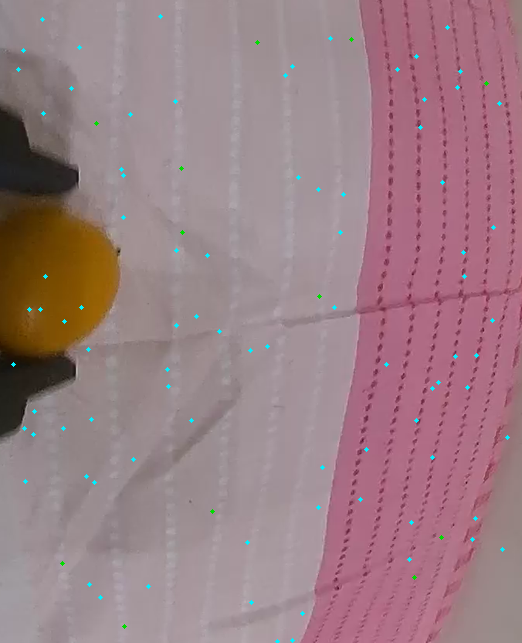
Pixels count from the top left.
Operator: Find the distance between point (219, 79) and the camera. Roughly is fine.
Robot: 14 centimetres
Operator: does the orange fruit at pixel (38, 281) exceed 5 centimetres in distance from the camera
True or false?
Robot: True
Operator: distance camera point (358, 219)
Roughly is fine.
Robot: 17 centimetres
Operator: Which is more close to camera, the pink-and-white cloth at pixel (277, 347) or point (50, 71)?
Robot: Point (50, 71)
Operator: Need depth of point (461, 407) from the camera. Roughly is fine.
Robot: 24 centimetres
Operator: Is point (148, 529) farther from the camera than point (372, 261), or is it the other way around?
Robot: Point (372, 261)
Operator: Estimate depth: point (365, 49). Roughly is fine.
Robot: 16 centimetres
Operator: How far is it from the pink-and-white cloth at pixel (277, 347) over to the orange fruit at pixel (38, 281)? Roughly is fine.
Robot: 9 centimetres
